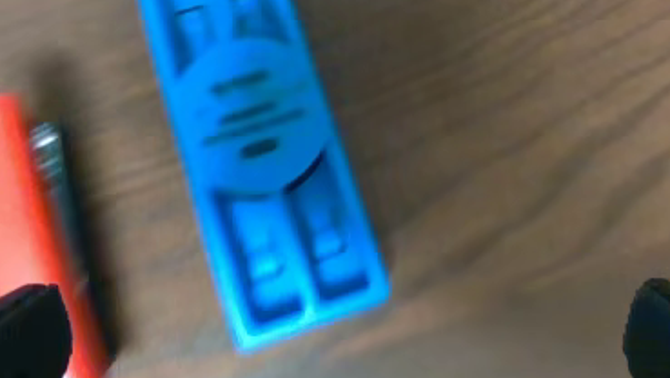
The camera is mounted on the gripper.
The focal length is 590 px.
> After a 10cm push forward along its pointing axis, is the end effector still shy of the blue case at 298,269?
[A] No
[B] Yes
[A] No
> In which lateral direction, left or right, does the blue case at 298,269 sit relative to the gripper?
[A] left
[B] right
[A] left
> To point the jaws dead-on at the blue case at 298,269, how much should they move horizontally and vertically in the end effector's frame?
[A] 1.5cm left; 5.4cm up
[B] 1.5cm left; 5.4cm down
[B] 1.5cm left; 5.4cm down
